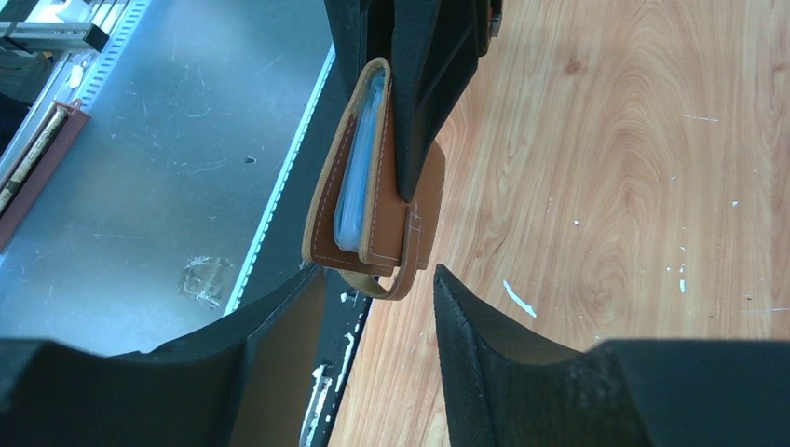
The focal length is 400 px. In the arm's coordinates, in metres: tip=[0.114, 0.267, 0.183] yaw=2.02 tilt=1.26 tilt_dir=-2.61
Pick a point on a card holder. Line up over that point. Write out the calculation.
Card holder: pixel (393, 244)
Going straight down, the gripper lands at: (375, 273)
Error right in the image ≈ 0.005 m
Error up in the image ≈ 0.014 m
Image right, in the arm's axes = (cos(yaw), sin(yaw)) = (cos(2.02), sin(2.02)) = (-0.434, 0.901)
Image up, in the arm's axes = (-sin(yaw), cos(yaw)) = (-0.901, -0.434)
Move = error right * image right + error up * image up = 0.005 * (-0.434, 0.901) + 0.014 * (-0.901, -0.434) = (-0.015, -0.002) m
Target = tip + move = (0.114, 0.267) + (-0.015, -0.002) = (0.099, 0.265) m
Length of the move = sqrt((-0.015)^2 + (-0.002)^2) = 0.015 m
Lined up to begin with (within 0.02 m)? 0.015 < 0.02, so yes
